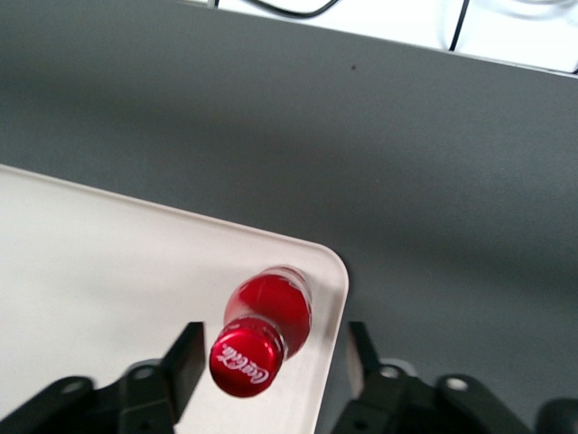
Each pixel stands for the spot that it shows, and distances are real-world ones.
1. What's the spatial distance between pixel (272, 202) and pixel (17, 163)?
24.3 centimetres
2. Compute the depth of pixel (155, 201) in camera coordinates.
31.8 centimetres
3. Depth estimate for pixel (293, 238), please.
31.0 centimetres
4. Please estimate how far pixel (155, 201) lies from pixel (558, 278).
36.8 centimetres
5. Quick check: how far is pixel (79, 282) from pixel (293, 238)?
19.9 centimetres
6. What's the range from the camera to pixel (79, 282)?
31.5 centimetres
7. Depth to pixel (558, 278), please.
30.5 centimetres
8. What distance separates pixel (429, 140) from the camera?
31.7 centimetres
